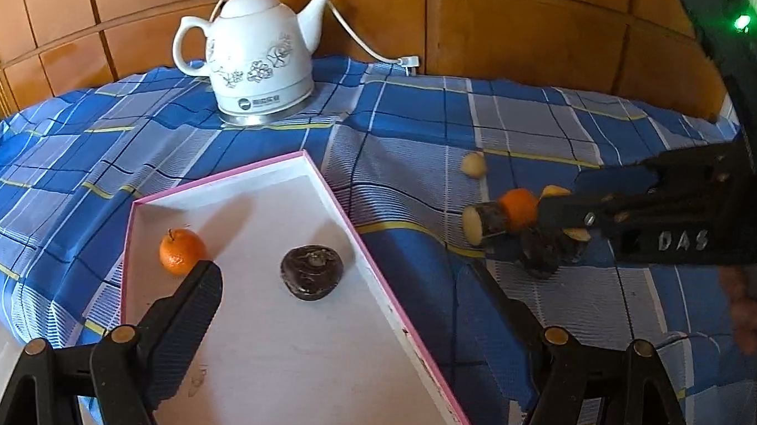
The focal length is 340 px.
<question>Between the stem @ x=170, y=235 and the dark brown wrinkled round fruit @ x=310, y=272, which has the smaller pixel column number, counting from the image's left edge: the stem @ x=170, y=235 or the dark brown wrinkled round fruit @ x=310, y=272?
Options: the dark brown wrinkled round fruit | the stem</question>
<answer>the stem</answer>
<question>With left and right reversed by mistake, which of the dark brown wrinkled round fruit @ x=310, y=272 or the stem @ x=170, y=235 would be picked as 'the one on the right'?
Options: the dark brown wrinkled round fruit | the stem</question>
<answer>the stem</answer>
